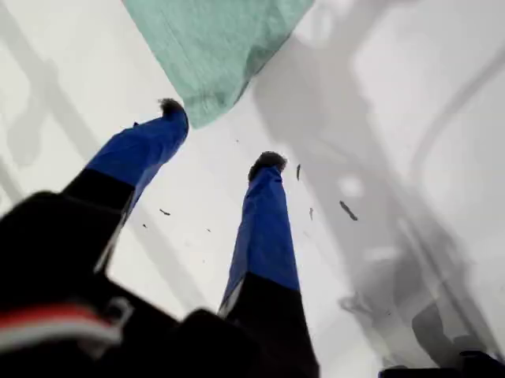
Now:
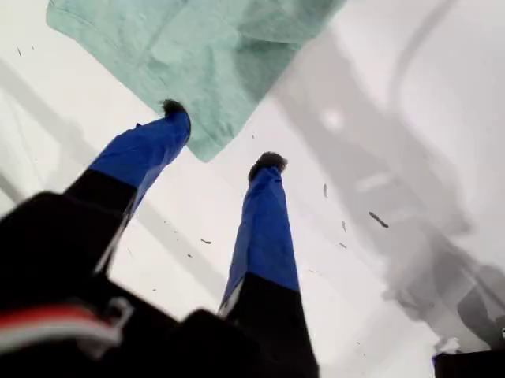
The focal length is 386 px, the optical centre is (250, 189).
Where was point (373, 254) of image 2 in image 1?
[336, 250]
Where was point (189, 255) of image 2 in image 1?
[145, 225]
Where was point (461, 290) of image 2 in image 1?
[420, 301]
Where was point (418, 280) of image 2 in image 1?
[378, 285]
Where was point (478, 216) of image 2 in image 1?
[451, 222]
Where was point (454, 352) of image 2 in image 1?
[401, 369]
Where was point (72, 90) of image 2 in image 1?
[53, 23]
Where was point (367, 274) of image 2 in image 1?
[326, 270]
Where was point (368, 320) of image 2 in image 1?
[319, 322]
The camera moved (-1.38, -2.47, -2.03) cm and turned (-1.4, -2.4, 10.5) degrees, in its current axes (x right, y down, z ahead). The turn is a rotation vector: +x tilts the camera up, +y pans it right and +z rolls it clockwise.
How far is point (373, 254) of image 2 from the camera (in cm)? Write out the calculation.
Same point in image 1: (336, 250)
Lens distortion: small
With the camera's turn undone = (336, 250) rotated by (1.4, 2.4, -10.5) degrees = (362, 223)
Disparity in y = 223 - 254 = -31 px
Pixels from centre = 223 - 189 = 34 px
Depth = (focal length * move down - pixels from centre * move ahead) / disparity = (386 * (-2.47) - 34 * (-2.03)) / (-31) = (-953.42 - (-69.02)) / (-31) = -884.4 / (-31) = 28.5 cm
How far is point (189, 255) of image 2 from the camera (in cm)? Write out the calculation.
Same point in image 1: (145, 225)
Lens distortion: small
With the camera's turn undone = (145, 225) rotated by (1.4, 2.4, -10.5) degrees = (170, 232)
Disparity in y = 232 - 255 = -23 px
Pixels from centre = 232 - 189 = 43 px
Depth = (focal length * move down - pixels from centre * move ahead) / disparity = (386 * (-2.47) - 43 * (-2.03)) / (-23) = (-953.42 - (-87.29)) / (-23) = -866.13 / (-23) = 37.7 cm
